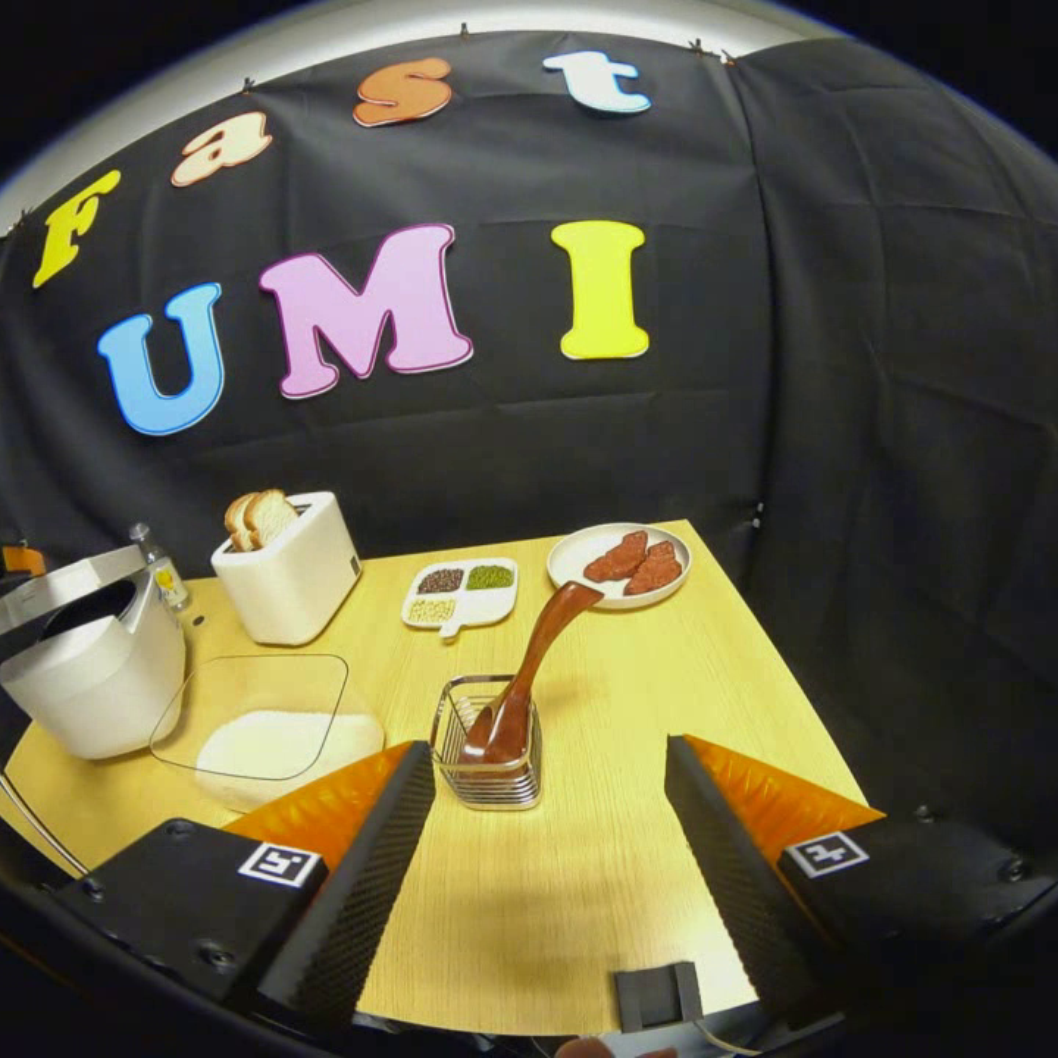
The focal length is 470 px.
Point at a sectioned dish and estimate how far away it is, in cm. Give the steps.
Position in the image: (457, 592)
Opposite edges: (403, 605), (517, 592)
Apparent size = √((517 - 403)² + (605 - 592)²) = 115 px
True size ≈ 16.1 cm
Depth = focal length × true size / apparent size = 470 × 16.1 / 115 = 65.8 cm
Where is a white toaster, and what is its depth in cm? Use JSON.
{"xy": [291, 581], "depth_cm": 55.8}
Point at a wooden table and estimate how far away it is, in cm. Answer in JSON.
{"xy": [572, 880], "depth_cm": 26.0}
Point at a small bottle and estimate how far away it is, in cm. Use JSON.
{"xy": [156, 565], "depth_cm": 64.0}
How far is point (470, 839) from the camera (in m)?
0.305
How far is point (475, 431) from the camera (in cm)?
79.4
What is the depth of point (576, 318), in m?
0.713
